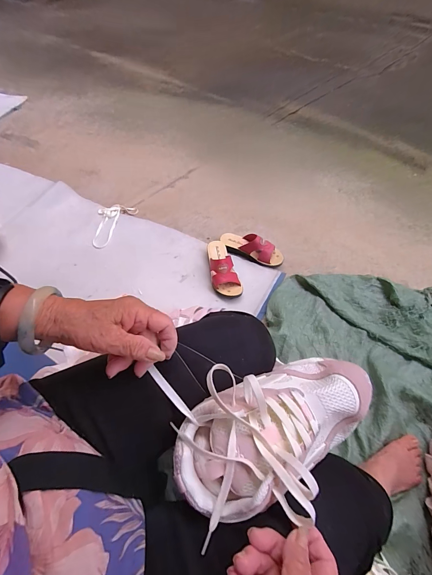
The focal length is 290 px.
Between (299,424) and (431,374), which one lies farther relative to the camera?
(431,374)

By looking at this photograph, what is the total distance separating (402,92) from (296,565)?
2185 mm

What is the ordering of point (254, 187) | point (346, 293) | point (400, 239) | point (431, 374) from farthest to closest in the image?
point (254, 187), point (400, 239), point (346, 293), point (431, 374)

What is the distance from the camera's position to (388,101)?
1.658 meters

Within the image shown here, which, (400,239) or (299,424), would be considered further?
(400,239)

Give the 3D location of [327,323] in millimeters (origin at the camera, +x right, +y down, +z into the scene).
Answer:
(322, 104, 825)

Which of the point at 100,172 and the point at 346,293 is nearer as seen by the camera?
the point at 346,293

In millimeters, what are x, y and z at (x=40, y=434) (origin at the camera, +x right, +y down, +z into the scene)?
(-160, 134, 260)

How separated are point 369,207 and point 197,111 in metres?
1.185

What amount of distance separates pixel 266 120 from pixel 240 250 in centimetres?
112.5

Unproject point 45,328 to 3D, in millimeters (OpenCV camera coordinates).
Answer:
(-155, 37, 259)

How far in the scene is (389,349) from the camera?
2.574ft

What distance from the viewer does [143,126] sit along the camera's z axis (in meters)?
1.591

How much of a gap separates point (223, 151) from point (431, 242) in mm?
1009

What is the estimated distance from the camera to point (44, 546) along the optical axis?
0.198 metres

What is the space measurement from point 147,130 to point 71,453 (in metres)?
1.653

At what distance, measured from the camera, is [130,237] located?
106.9 cm

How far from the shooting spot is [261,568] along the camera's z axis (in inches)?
9.26

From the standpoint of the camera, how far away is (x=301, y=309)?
873 millimetres

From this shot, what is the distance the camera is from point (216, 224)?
1.109 meters

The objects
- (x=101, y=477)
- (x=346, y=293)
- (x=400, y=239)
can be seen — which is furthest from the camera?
(x=400, y=239)

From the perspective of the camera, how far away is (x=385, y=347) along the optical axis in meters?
0.787

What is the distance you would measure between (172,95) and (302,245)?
1.565 meters
